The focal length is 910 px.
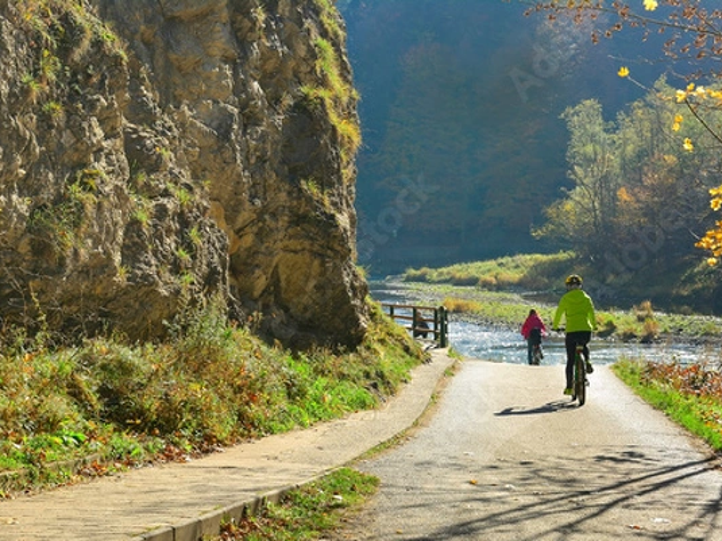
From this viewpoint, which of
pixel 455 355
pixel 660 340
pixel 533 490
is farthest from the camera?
pixel 660 340

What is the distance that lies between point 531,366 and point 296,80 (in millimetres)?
10507

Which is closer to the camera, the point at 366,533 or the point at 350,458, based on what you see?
the point at 366,533

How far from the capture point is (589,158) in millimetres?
70123

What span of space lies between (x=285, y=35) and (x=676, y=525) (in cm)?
1373

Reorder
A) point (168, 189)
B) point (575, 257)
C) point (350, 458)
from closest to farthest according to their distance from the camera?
point (350, 458) < point (168, 189) < point (575, 257)

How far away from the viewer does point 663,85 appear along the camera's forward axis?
198 feet

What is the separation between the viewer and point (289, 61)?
59.2 ft

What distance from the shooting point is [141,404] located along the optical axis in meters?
9.63

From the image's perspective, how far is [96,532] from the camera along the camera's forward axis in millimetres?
5439

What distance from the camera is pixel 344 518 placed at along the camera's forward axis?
22.9 feet

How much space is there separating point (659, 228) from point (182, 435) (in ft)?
186

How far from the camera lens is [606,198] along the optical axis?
69.7m

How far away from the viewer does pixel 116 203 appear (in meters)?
11.5

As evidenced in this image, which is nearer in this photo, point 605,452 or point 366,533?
point 366,533

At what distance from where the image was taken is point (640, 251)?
63.8 m

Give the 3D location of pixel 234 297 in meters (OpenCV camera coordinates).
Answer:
(-2.10, 0.45, 15.11)

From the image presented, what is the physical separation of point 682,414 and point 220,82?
9.14 meters

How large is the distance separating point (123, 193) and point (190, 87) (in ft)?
12.0

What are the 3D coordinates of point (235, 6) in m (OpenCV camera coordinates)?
(-2.25, -4.75, 16.35)

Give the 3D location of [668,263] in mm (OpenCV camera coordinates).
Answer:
(20439, -448, 60425)

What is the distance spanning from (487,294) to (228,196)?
49855mm

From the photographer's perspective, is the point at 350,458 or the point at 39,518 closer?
the point at 39,518
